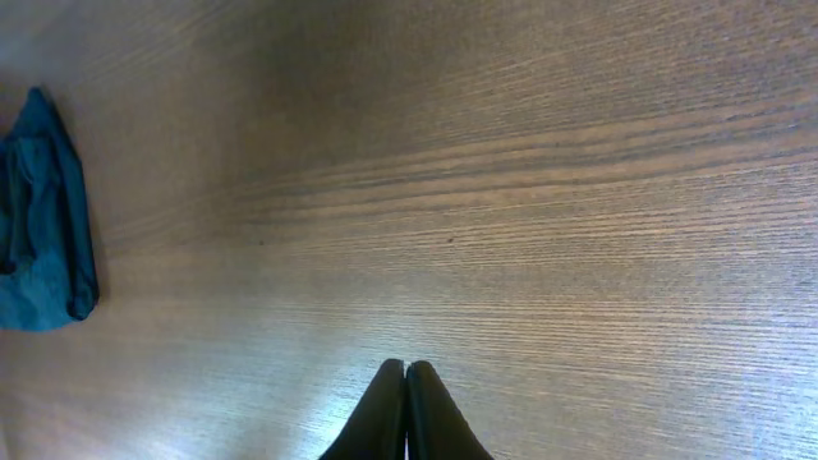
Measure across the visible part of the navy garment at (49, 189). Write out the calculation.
True span ≈ 27.3 cm
Edge pixels: (49, 102), (49, 329)
Span in pixels = 329 - 102 = 227 px
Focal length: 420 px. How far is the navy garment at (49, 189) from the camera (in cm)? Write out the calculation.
Depth = focal length · true span / span in pixels = 420 · 27.3 / 227 = 50.5 cm
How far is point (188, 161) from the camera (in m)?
0.379
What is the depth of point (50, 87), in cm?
49.7
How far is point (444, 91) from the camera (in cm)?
24.8
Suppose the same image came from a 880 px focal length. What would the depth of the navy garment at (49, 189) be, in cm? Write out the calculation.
Depth = focal length · true span / span in pixels = 880 · 27.3 / 227 = 105.8 cm
